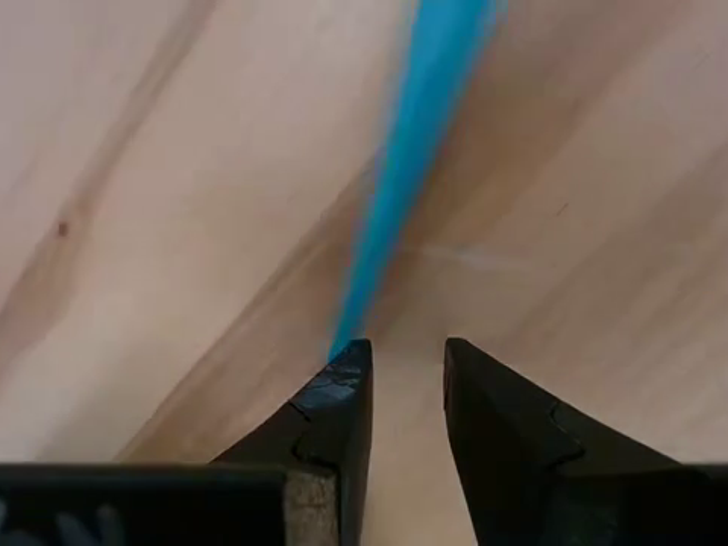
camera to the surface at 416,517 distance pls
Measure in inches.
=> 5.0 inches.
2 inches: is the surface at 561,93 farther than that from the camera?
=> Yes.
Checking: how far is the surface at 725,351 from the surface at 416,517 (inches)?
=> 3.2 inches.
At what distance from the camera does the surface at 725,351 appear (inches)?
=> 4.1 inches.
